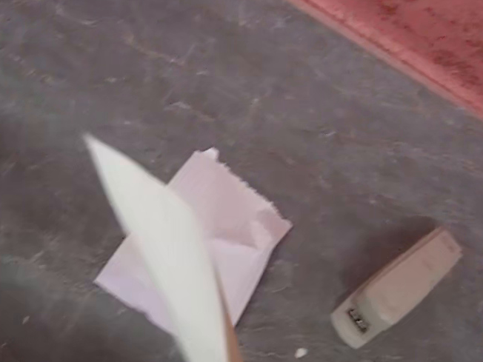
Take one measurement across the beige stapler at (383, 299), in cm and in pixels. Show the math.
Real size ≈ 10.7 cm
Edge pixels: (340, 337), (454, 239)
Size in the image = √((454 − 340)² + (337 − 239)²) = 150 px
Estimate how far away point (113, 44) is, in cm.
39.6
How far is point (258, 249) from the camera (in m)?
0.342
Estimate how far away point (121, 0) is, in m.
0.417
